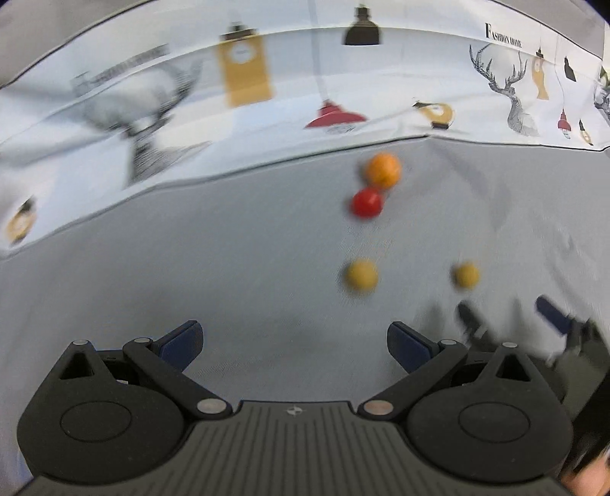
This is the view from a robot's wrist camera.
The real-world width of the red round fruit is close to 3.0 centimetres.
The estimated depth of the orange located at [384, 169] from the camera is 26.1 centimetres.
